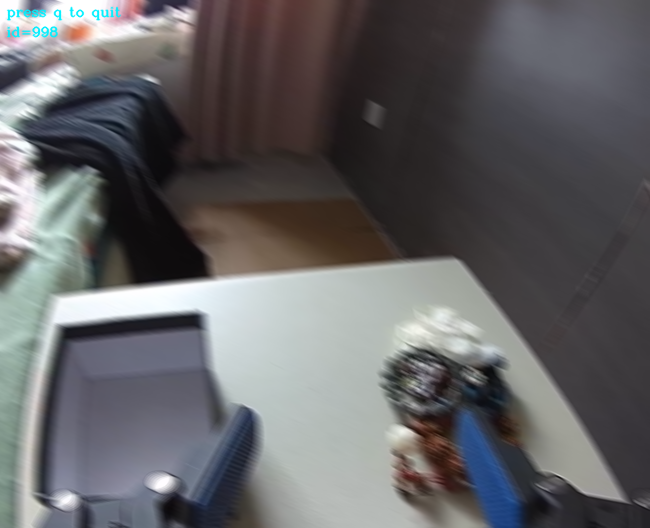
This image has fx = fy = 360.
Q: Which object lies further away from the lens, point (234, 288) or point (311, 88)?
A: Point (311, 88), I'd say.
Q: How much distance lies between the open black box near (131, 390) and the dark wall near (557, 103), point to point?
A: About 808 millimetres, straight-line.
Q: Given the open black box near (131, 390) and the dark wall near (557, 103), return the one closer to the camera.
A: The open black box, I think.
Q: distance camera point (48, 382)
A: I'd say 156 millimetres.
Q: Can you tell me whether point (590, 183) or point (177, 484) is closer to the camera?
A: Point (177, 484) is the nearer one.
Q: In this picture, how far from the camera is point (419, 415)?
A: Roughly 220 millimetres.
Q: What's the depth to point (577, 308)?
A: That's 561 millimetres.
